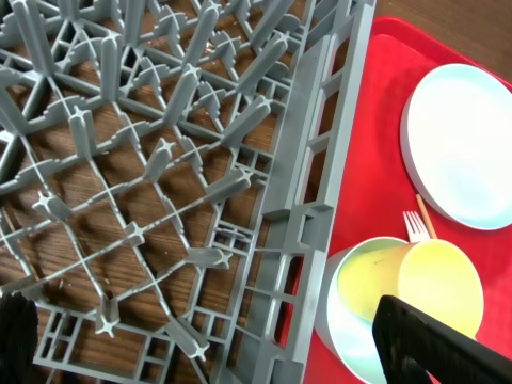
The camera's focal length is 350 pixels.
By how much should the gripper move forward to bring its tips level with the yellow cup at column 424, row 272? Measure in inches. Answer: 4.9 in.
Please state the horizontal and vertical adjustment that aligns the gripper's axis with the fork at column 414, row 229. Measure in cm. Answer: Right 21.1 cm, down 11.3 cm.
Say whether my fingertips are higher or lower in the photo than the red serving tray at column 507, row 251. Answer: Lower.
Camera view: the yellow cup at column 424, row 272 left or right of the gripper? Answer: Right.
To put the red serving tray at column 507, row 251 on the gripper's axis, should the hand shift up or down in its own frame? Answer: Down.
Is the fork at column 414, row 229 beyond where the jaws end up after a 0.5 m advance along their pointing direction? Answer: No.
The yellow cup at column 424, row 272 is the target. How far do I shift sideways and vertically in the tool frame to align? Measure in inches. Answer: Right 6.2 in, down 3.4 in.
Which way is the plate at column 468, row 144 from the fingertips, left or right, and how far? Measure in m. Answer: Right 0.297 m.
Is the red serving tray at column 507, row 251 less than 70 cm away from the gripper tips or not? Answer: Yes.
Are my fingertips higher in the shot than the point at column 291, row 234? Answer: No.
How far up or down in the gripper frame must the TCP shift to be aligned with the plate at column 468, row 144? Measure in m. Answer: Down 0.049 m.
